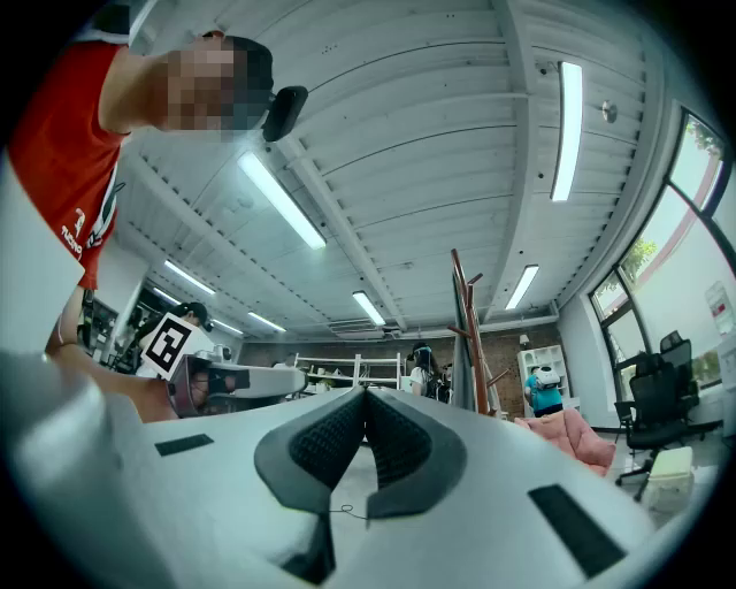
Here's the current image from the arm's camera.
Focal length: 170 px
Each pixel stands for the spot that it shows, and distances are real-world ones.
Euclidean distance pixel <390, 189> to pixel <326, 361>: 4.146 metres.
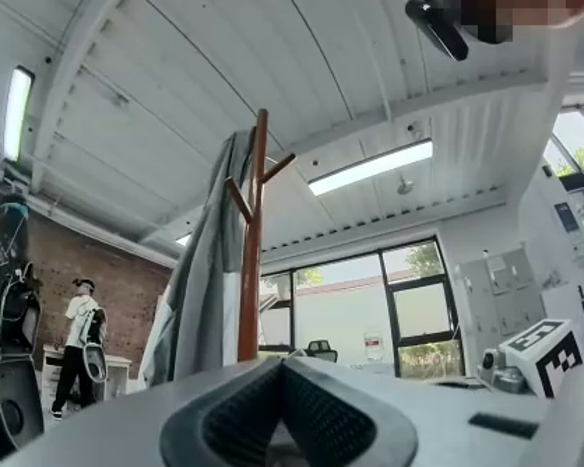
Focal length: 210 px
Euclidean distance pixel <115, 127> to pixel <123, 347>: 3.276 metres.
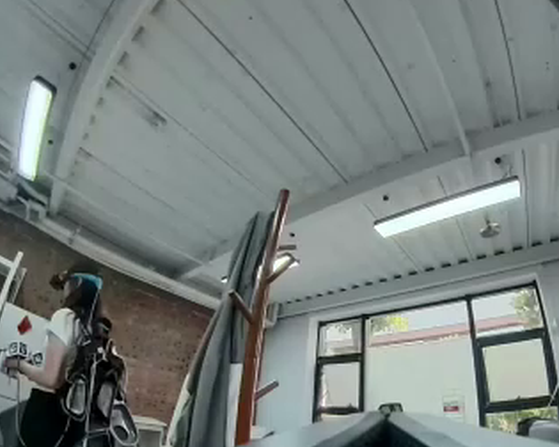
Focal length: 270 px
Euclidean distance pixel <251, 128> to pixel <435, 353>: 3.261 metres.
